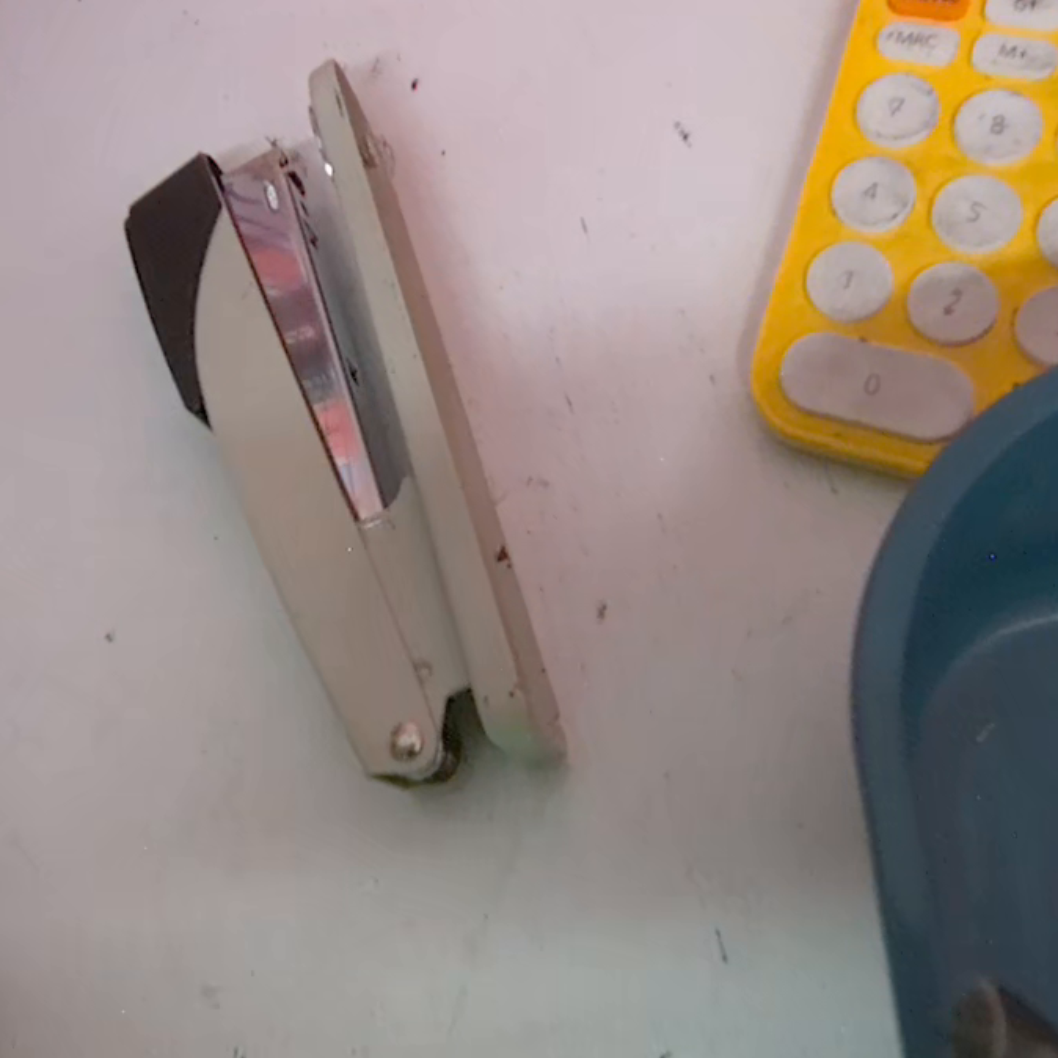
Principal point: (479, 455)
<question>Taking the camera as the origin, where is the stapler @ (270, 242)? Express it as x, y, z in m along x forward, y left, z up.</question>
<answer>[0.234, 0.039, 0.044]</answer>
<question>quick one: x, y, z of the yellow calculator from the camera in m? axes x forward, y left, z up.</question>
<answer>[0.212, -0.123, 0.054]</answer>
